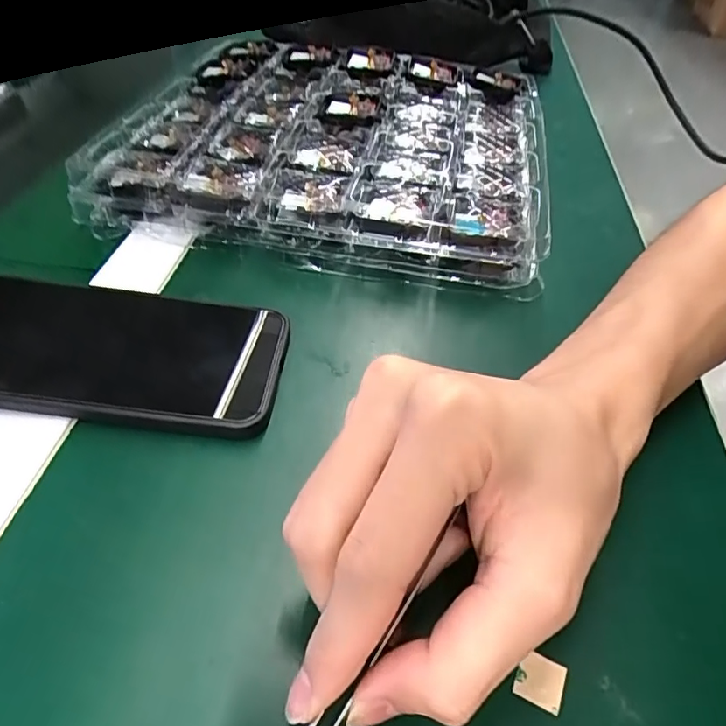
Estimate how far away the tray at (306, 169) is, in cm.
39.2
